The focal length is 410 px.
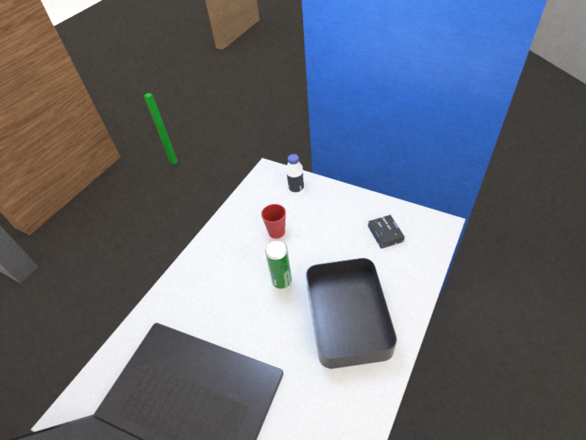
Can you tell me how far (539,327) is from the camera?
6.166 feet

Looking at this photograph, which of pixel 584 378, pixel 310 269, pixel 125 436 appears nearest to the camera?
pixel 125 436

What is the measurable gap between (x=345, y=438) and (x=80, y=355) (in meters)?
1.630

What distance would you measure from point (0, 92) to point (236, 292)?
1931 mm

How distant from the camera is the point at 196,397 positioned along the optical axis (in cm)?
86.8

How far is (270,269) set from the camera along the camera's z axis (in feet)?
3.232

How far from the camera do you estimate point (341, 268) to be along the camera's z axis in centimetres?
103.6

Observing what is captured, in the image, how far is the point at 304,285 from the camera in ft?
3.416

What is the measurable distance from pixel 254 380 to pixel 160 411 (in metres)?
0.202

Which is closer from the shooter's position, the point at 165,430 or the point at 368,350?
the point at 165,430

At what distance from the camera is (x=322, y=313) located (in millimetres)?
982

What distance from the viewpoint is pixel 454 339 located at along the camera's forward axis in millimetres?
1875

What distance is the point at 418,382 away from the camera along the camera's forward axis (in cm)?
176.3

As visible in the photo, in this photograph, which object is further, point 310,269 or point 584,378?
point 584,378

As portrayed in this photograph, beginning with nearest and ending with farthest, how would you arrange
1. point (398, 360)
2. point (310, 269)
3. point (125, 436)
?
point (125, 436), point (398, 360), point (310, 269)

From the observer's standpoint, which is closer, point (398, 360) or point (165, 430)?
point (165, 430)

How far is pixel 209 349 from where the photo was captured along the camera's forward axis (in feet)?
3.071

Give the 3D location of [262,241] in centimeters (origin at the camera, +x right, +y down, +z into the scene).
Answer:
(-8.4, 6.0, 114.6)

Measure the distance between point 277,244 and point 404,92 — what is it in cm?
74.3

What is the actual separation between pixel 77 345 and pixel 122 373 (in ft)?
4.300

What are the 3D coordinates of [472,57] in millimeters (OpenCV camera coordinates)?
(514, -465, 1186)

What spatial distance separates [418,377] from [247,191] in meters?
1.136

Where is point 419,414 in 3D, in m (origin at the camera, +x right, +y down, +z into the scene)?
(0.513, 0.790, 1.679)
